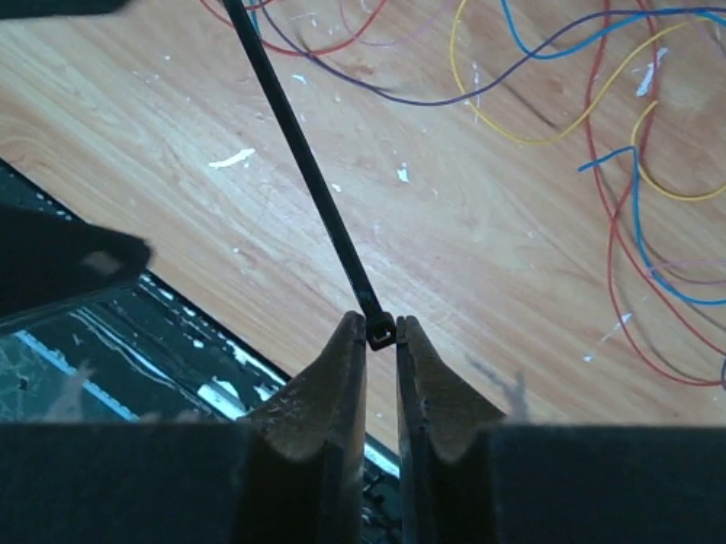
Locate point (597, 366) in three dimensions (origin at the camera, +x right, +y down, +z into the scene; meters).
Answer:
(0.147, 0.059, 0.348)

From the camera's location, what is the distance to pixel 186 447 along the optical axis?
34 mm

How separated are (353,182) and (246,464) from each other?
32.2cm

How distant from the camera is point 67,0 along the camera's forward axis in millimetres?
81

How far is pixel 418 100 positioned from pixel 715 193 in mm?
170

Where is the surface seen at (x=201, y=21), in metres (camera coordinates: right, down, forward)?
(-0.098, -0.152, 0.339)

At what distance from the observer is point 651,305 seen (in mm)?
326

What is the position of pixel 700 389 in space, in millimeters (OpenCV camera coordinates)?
(206, 72, 336)

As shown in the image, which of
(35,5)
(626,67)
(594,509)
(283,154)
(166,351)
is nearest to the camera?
(594,509)

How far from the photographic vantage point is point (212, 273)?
40.1 centimetres

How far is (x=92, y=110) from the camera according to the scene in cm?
38.2

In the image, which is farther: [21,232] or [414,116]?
[414,116]

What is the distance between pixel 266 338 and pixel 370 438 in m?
0.295

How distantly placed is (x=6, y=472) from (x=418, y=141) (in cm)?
31.4

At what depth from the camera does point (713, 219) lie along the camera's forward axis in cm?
30.0

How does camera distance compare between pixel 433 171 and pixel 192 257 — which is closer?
pixel 433 171

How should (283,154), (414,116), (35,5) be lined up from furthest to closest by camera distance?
(283,154) → (414,116) → (35,5)

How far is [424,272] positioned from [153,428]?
1.075ft

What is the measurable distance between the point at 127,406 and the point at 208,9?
316 mm

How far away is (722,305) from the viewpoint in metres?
0.315

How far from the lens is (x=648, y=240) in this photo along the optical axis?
313 millimetres

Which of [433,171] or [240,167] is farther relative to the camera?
[240,167]

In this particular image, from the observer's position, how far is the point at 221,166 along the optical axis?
0.370 m
